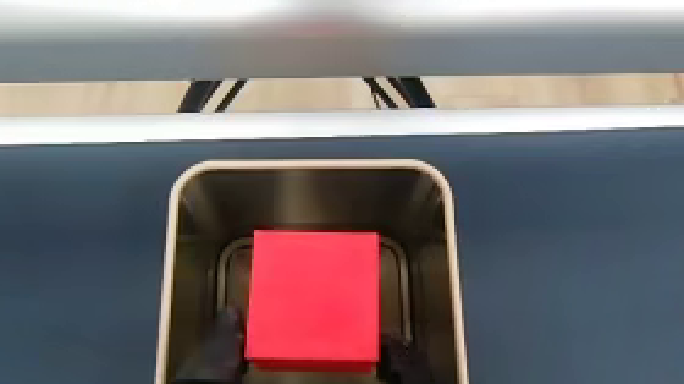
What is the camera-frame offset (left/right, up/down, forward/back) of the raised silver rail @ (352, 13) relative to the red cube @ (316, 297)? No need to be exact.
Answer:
right by 1 centimeter, up by 8 centimeters, forward by 2 centimeters
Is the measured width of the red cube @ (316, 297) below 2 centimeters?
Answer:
nope
